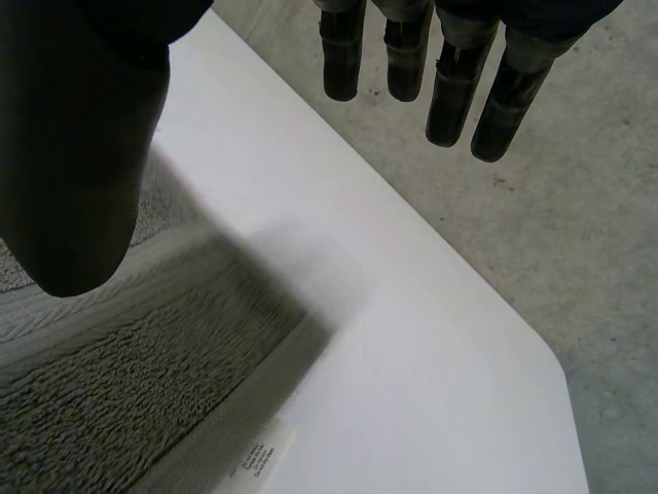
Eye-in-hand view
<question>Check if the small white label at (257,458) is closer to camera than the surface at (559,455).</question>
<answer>Yes</answer>
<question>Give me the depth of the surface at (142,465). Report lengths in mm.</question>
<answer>153</answer>
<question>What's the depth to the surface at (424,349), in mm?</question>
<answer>331</answer>
